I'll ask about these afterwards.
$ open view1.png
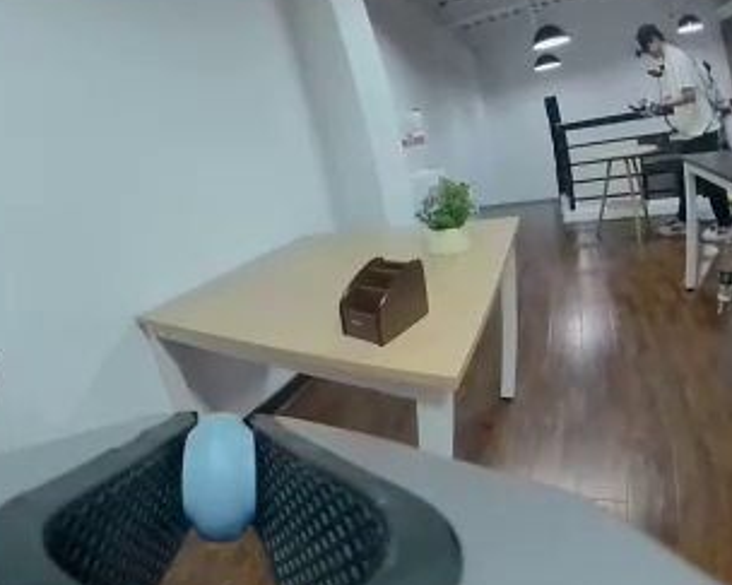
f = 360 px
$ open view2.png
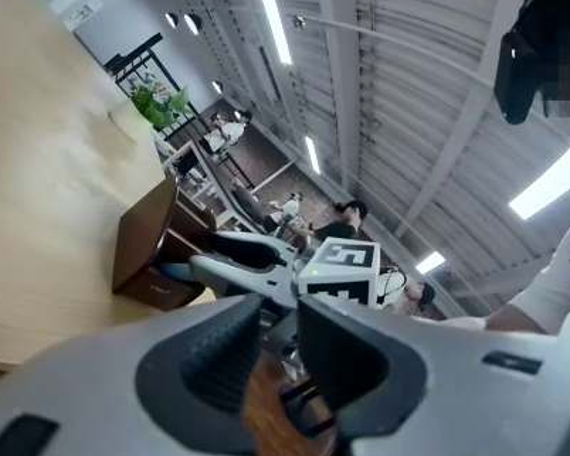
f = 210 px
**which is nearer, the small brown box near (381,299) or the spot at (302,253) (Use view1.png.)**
The small brown box near (381,299).

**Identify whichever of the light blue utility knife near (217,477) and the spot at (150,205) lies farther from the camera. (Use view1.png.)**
The spot at (150,205).

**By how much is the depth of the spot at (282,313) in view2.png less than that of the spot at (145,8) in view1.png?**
61.9 centimeters.

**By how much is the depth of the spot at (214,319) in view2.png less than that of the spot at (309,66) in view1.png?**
159.8 centimeters.

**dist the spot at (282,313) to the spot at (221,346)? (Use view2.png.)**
About 13.8 centimeters.

